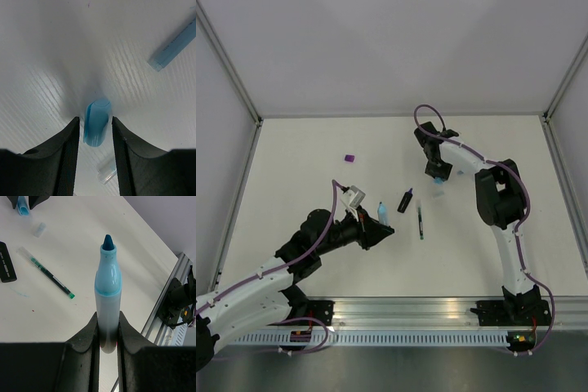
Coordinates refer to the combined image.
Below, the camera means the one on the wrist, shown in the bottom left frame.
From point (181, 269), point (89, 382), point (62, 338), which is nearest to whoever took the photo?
point (89, 382)

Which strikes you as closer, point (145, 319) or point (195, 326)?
point (145, 319)

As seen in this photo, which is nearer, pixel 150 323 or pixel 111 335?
pixel 111 335

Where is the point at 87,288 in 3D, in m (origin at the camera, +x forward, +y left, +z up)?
(0.368, 0.023, 0.012)

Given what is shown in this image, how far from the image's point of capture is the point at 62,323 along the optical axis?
1.014ft

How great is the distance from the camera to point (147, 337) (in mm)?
391

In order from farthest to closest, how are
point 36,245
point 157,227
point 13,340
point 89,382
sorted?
point 157,227 > point 36,245 > point 13,340 > point 89,382

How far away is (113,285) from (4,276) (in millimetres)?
267

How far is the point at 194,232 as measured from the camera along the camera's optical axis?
0.612m

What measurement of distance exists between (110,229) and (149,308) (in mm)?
271

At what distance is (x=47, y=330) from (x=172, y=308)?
1.168 feet

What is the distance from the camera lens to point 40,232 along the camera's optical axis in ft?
1.208

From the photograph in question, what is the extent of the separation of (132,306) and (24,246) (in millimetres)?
281

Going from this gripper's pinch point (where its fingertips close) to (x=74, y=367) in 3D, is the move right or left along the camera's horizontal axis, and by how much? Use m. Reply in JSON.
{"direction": "left", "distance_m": 0.017}

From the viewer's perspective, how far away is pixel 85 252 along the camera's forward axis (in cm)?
40.8

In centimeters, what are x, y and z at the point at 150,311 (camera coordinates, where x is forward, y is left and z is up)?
(43.7, -14.8, -4.8)

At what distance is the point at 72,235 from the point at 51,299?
7.25 inches

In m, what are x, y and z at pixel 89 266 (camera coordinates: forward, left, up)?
(0.398, 0.019, 0.068)

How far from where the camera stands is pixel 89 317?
0.340 meters

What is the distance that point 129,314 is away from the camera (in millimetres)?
395

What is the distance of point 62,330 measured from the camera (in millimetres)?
303

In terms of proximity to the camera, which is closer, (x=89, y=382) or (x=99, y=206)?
(x=89, y=382)

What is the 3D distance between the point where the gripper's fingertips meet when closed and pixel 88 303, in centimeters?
20.6

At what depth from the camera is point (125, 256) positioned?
0.482 m

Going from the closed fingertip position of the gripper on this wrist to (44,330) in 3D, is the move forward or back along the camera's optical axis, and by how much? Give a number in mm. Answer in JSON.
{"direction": "forward", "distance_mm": 140}

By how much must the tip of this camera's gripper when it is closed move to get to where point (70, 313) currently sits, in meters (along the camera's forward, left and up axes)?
(0.175, 0.064, -0.020)

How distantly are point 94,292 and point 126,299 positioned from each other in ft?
0.308
